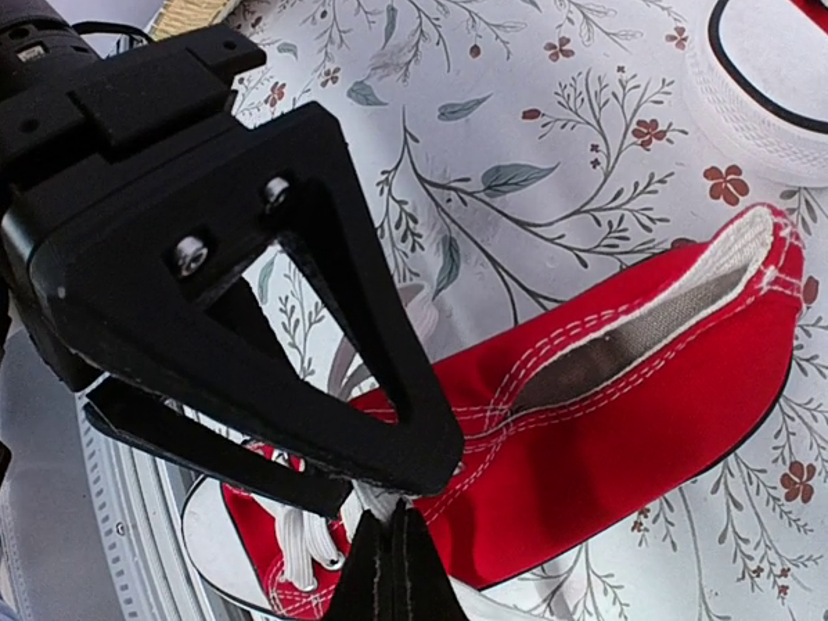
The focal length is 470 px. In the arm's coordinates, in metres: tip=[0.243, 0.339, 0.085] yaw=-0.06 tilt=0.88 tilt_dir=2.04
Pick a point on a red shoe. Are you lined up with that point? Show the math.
Red shoe: at (608, 399)
Where the gripper would land, going straight down: (468, 497)
Offset right in the image ≈ 0.043 m
Offset up in the image ≈ 0.026 m
Image right, in the arm's axes = (cos(yaw), sin(yaw)) = (cos(-0.06), sin(-0.06)) = (0.998, -0.060)
Image up, in the arm's axes = (-sin(yaw), cos(yaw)) = (0.060, 0.998)
Move = offset right × image right + offset up × image up = 0.043 × (0.998, -0.060) + 0.026 × (0.060, 0.998) = (0.044, 0.023) m
Goal = tip + move = (0.243, 0.339) + (0.044, 0.023) = (0.287, 0.362) m
Length of the move = √(0.044² + 0.023²) = 0.050 m
Lined up (within 0.02 m)? 0.050 ≥ 0.02, so no
